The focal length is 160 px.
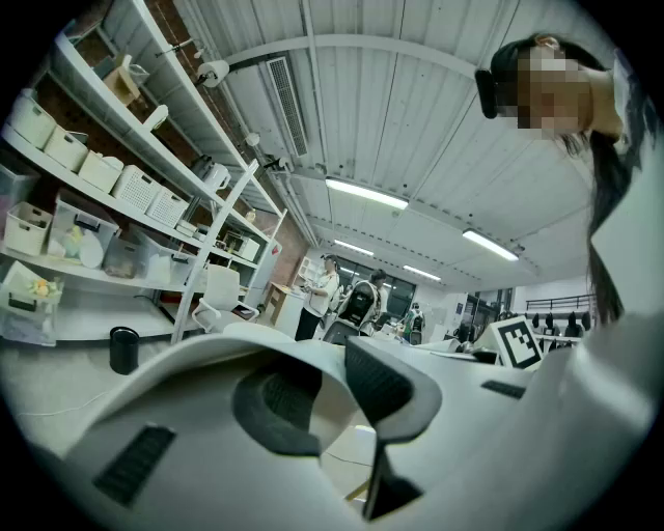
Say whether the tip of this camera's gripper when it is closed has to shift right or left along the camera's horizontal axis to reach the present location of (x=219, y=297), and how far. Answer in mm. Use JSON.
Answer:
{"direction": "left", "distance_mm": 1099}

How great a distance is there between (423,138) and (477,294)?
24.723ft

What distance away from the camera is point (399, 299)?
5.060m

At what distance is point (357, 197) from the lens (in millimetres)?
2797

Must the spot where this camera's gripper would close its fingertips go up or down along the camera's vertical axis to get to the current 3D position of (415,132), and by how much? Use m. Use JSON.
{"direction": "up", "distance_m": 1.456}

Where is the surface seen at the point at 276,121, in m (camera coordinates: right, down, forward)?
(-0.649, -1.631, 1.387)

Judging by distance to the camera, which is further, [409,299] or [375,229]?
[409,299]

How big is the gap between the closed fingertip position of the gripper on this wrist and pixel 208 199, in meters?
1.815

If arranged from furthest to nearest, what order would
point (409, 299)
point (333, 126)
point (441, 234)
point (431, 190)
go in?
point (409, 299)
point (441, 234)
point (431, 190)
point (333, 126)

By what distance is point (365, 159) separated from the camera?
192.0cm

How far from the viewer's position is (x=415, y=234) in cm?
320.3

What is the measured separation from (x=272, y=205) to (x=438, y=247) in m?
3.533

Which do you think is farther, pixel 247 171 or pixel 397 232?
pixel 397 232

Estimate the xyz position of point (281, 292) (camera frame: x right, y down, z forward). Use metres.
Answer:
(-1.090, 0.648, 3.222)

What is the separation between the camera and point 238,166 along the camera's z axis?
1289mm

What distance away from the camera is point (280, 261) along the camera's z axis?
423.6cm

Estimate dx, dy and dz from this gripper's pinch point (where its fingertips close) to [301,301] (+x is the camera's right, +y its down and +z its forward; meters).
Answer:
(-0.673, 0.766, 3.120)

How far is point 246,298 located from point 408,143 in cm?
286.0

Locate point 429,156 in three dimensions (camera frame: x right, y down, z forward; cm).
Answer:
(113.7, -126.5, 146.9)

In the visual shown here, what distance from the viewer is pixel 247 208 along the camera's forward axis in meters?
2.306

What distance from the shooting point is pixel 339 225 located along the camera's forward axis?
169.40 inches

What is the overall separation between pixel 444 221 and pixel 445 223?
0.037 metres

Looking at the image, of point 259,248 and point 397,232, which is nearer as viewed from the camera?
point 259,248

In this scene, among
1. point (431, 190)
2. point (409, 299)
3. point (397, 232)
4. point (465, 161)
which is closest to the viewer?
point (465, 161)

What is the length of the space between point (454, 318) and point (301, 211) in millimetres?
6681

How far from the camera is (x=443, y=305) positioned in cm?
518.6

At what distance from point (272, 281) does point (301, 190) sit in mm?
2493
